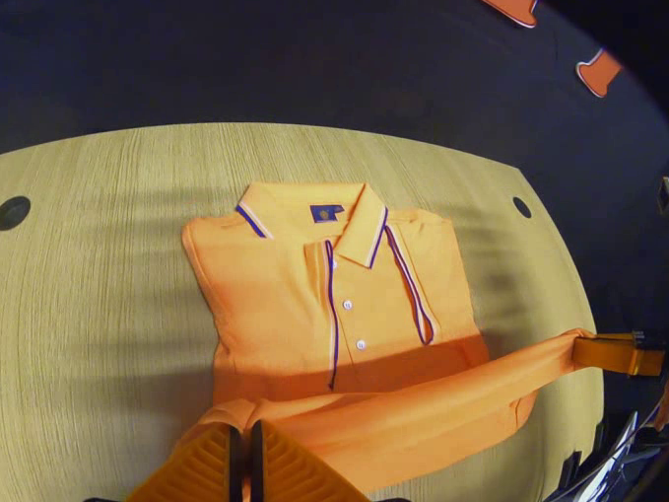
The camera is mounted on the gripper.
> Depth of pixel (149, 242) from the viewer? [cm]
Around 27.5 centimetres.
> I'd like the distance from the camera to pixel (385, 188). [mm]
Around 442 millimetres.
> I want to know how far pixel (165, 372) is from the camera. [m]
Around 0.216 metres.
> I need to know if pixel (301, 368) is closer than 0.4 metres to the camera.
Yes.
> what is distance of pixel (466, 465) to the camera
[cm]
Around 25.8 centimetres.
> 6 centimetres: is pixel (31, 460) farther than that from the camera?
Yes.
